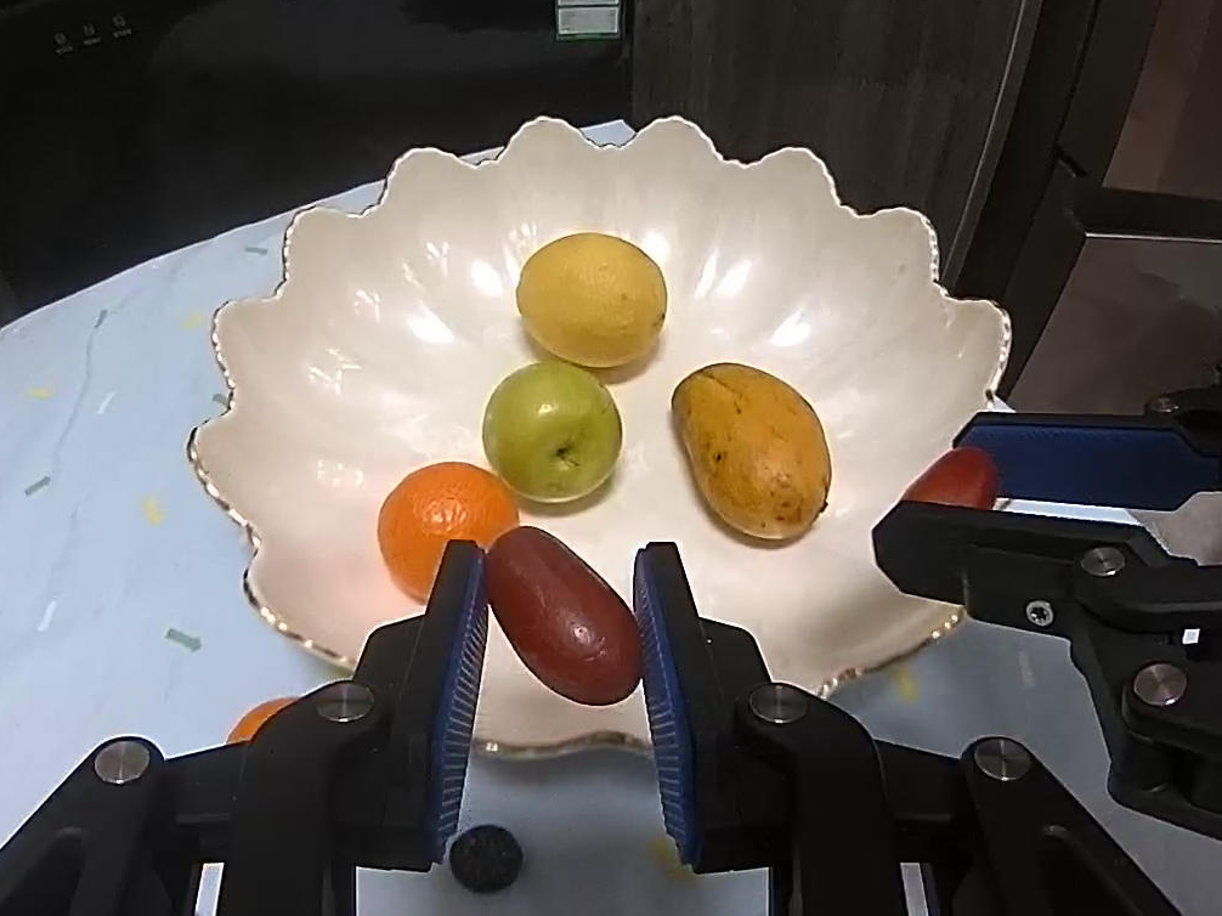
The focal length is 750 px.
### Which way would you flick the green apple, left or right from the camera's view, to widen its gap to the mango?
left

### Would a negative result for the width of the dark red oblong fruit at x=564, y=631 minus the width of the mango indicate a calculation mistake?
no

### In a largest-first ranking, would it be wrong to place the dark red oblong fruit at x=564, y=631 behind the mango?
no

### After a left-right flip of the picture, where would the mango sit relative to the dark red oblong fruit at x=564, y=631: left or right?
left

